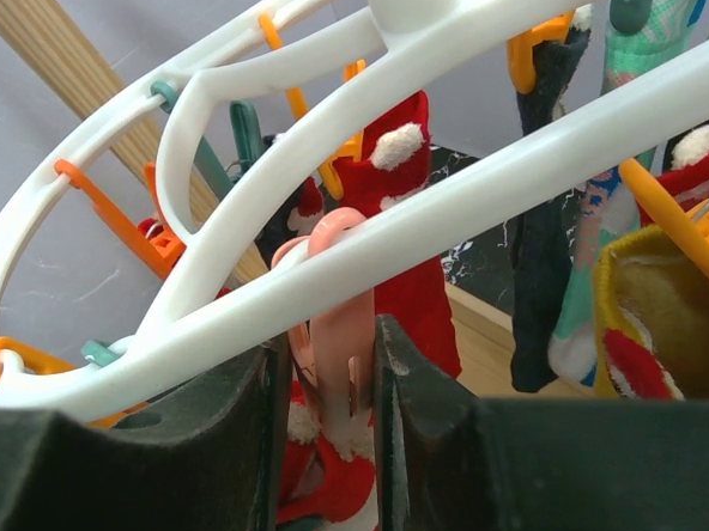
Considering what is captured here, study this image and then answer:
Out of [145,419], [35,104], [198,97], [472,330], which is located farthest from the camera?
[472,330]

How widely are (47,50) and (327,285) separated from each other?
0.409m

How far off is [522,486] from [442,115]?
75.4cm

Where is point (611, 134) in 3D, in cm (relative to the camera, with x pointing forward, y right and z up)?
(8.7, 4.4, 2.2)

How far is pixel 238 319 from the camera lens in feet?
0.332

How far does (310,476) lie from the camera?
0.152 m

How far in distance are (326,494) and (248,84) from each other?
127 millimetres

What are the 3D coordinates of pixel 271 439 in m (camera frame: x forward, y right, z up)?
(0.103, -0.016, -0.034)

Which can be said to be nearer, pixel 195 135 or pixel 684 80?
pixel 684 80

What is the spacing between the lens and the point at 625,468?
0.031 meters

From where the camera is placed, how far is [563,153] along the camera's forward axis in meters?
0.089

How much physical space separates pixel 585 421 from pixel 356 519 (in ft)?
0.509

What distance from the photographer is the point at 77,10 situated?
0.485 metres

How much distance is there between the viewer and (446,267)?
65.7 cm

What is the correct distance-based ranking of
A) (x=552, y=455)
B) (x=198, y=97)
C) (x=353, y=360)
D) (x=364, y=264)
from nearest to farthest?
(x=552, y=455) → (x=364, y=264) → (x=353, y=360) → (x=198, y=97)

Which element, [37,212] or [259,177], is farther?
[37,212]

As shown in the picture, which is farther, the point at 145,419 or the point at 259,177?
the point at 259,177

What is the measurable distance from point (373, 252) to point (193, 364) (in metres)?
0.042

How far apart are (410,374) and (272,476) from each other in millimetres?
36

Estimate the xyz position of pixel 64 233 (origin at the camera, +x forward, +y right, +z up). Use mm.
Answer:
(555, -311, 34)

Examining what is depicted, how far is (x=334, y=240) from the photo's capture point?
10.2cm

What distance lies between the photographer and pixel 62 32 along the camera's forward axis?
393mm

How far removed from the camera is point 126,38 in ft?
1.731
